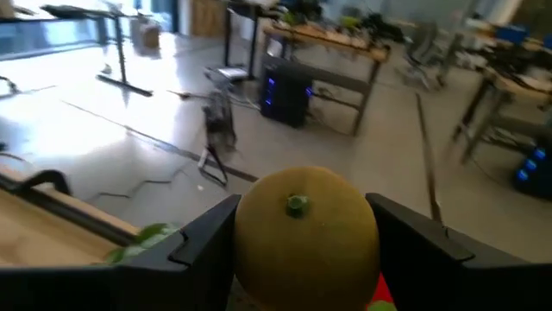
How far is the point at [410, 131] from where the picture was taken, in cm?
Around 345.8 centimetres.
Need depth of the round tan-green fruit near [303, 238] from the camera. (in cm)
Close to 7.6 centimetres.
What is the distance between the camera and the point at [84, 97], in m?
2.673 metres.
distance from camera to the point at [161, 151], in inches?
It's 86.0 inches away.
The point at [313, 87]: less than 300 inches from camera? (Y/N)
Y.
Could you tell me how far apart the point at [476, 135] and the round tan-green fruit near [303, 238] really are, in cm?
Approximately 359.7 centimetres.
